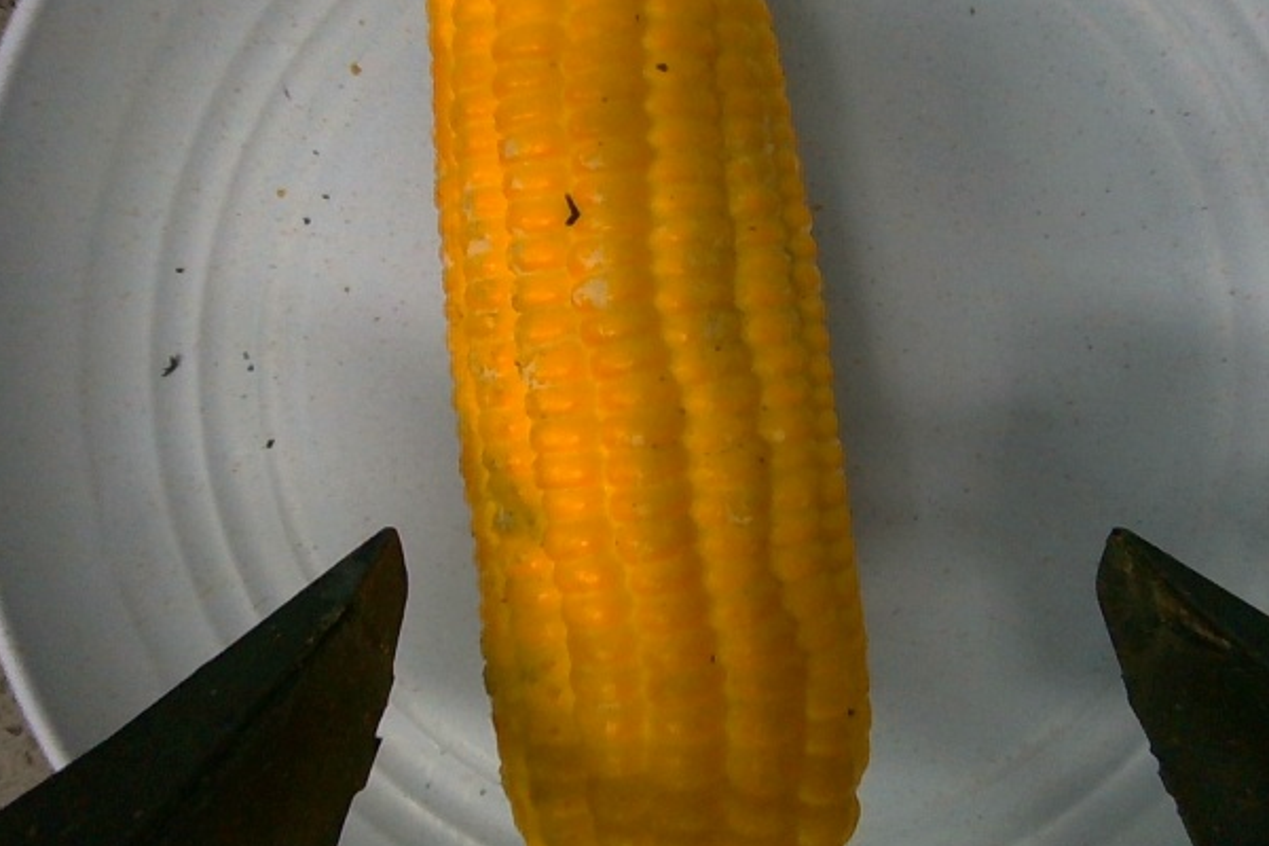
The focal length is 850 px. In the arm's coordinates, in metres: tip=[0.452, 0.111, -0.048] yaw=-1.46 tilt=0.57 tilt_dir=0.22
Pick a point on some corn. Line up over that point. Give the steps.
Corn: at (677, 673)
Where the gripper would land: (733, 550)
Offset right in the image ≈ -0.005 m
Offset up in the image ≈ -0.011 m
Image right, in the arm's axes = (cos(yaw), sin(yaw)) = (cos(-1.46), sin(-1.46)) = (0.111, -0.994)
Image up, in the arm's axes = (-sin(yaw), cos(yaw)) = (0.994, 0.111)
Move = offset right * image right + offset up * image up = -0.005 * (0.111, -0.994) + (-0.011) * (0.994, 0.111) = (-0.011, 0.004) m
New position = tip + move = (0.452, 0.111) + (-0.011, 0.004) = (0.441, 0.115) m
Distance to move = sqrt((-0.011)^2 + 0.004^2) = 0.012 m
Lined up before the move (within 0.02 m)? 0.012 < 0.02, so yes
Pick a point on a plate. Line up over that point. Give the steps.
Plate: at (1062, 53)
Where the gripper would land: (733, 550)
Offset right in the image ≈ 0.051 m
Offset up in the image ≈ 0.073 m
Image right, in the arm's axes = (cos(yaw), sin(yaw)) = (cos(-1.46), sin(-1.46)) = (0.111, -0.994)
Image up, in the arm's axes = (-sin(yaw), cos(yaw)) = (0.994, 0.111)
Move = offset right * image right + offset up * image up = 0.051 * (0.111, -0.994) + 0.073 * (0.994, 0.111) = (0.078, -0.043) m
New position = tip + move = (0.452, 0.111) + (0.078, -0.043) = (0.530, 0.068) m
Distance to move = sqrt(0.078^2 + (-0.043)^2) = 0.089 m
Lined up before the move (within 0.02 m)? 0.089 >= 0.02, so no
